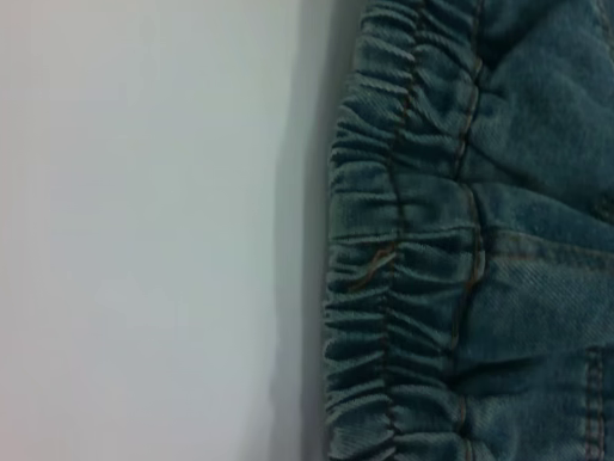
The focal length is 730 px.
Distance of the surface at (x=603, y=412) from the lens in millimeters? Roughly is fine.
243
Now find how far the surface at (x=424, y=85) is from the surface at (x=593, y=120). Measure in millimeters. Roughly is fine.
63
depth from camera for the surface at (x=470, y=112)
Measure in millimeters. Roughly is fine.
230
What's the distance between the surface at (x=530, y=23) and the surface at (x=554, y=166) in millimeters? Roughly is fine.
49
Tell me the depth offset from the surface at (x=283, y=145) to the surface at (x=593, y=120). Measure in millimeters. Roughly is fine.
38
